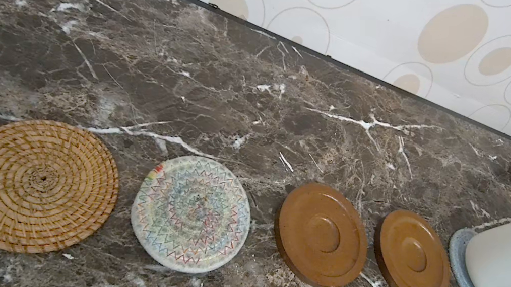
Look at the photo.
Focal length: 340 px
Operator: How far should the jaws open to grab the brown disc at pixel 320,232? Reply in plain English.
Robot: About 10.7 cm across.
Operator: How far away does the rattan coaster at pixel 35,175 sit from the point where this was shot? Reply in plain English.
Robot: 26.4 cm from the camera.
Operator: How far into the scene is the grey-blue coaster at pixel 458,242, counting from the camera? Reply in plain English.
Robot: Maybe 46.5 cm.
